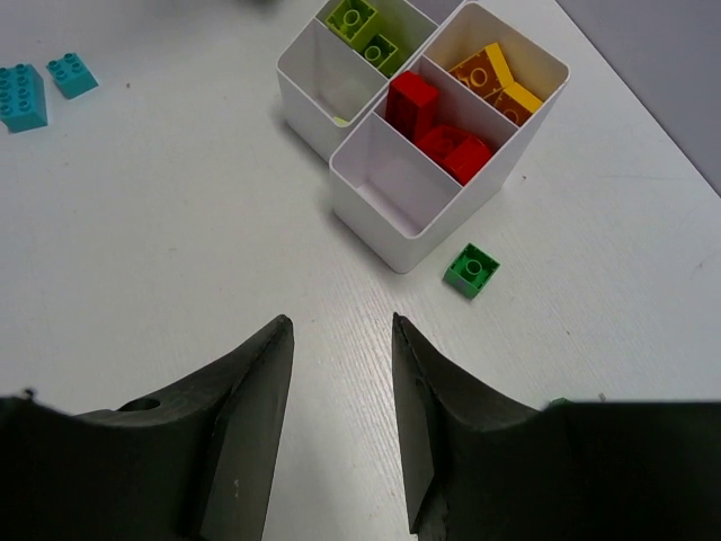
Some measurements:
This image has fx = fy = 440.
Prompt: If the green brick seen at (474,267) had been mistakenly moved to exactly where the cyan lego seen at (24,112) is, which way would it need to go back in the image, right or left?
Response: Right

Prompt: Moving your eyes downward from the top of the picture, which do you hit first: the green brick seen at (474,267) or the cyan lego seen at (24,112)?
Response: The cyan lego

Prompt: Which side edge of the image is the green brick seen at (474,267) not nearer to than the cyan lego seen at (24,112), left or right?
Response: Left

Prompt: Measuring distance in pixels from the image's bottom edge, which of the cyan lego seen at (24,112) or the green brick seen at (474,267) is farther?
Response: The cyan lego

